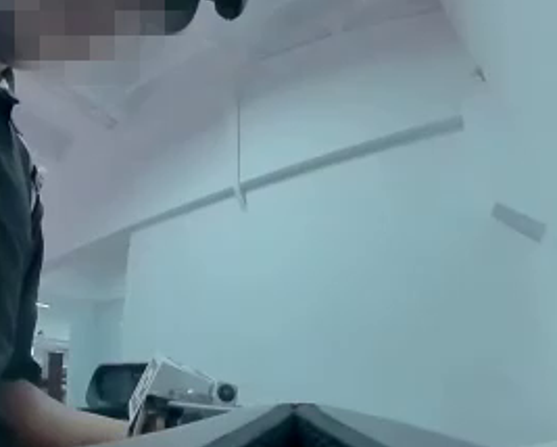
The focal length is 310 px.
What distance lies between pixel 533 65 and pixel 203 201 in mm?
1970

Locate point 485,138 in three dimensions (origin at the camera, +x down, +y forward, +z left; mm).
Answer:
(-383, 1188, -878)

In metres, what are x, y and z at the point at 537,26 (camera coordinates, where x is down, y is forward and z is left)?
(-0.544, 0.617, -0.665)

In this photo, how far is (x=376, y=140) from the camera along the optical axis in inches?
61.83

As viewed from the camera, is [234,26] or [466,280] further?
[234,26]

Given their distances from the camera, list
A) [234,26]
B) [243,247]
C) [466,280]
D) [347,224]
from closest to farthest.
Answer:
[466,280] → [347,224] → [243,247] → [234,26]

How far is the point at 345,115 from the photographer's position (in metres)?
1.771

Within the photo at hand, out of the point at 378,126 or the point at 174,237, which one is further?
the point at 174,237

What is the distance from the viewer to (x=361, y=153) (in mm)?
1617

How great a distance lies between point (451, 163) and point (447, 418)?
1029 mm

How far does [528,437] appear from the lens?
66.2 centimetres

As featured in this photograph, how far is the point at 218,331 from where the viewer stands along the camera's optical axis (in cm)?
166.3

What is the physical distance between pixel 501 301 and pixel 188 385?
1.077m

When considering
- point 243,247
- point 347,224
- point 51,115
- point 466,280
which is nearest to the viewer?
point 466,280

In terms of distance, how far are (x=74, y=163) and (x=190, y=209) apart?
194.2 centimetres

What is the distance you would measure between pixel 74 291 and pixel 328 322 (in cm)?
311.4

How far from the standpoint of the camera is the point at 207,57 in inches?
93.98

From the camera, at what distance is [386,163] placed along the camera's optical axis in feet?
4.822

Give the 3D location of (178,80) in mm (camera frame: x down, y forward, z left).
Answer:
(-1221, 2554, 852)

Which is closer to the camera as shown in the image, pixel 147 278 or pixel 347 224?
pixel 347 224

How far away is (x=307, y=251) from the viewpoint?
1.529 meters

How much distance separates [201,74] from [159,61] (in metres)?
0.352

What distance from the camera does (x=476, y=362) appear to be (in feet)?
2.881
